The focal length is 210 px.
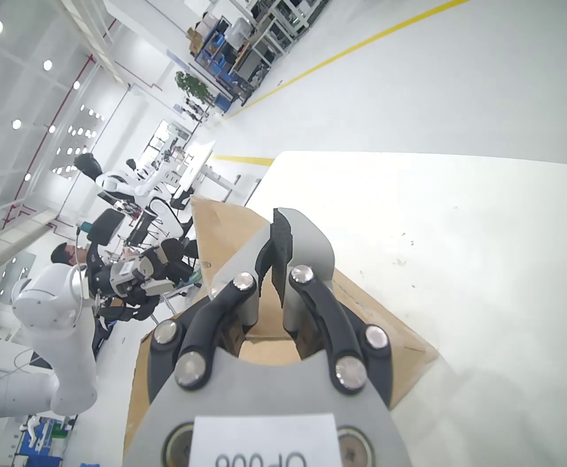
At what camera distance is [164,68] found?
5.620 m

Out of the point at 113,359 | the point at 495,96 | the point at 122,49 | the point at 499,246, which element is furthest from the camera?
the point at 122,49

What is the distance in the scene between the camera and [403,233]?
0.325 metres

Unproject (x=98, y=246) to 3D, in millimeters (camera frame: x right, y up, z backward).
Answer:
(-310, -37, -368)

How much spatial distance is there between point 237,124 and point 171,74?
3037 mm

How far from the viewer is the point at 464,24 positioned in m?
1.139

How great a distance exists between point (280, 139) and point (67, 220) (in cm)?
675.1

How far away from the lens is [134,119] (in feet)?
19.276

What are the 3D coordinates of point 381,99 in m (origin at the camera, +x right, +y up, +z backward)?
(0.763, 0.901, -1.451)

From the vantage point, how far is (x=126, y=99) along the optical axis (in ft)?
18.858

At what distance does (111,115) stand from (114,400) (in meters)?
6.671

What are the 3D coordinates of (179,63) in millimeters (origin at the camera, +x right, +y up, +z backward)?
(-2270, 3922, -4954)

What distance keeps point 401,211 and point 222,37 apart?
5792 millimetres

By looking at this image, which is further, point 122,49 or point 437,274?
point 122,49

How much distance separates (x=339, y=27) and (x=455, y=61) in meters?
2.327

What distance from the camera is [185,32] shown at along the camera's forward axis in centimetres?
465.9

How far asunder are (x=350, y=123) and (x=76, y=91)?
754.7 centimetres

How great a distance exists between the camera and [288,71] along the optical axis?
3.480m

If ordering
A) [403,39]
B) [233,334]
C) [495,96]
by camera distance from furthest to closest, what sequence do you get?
[403,39] → [495,96] → [233,334]

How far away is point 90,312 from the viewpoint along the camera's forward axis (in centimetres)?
37.2

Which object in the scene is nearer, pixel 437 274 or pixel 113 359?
pixel 437 274

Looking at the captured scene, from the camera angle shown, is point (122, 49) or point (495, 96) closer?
point (495, 96)

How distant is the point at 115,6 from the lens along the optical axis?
389.4cm
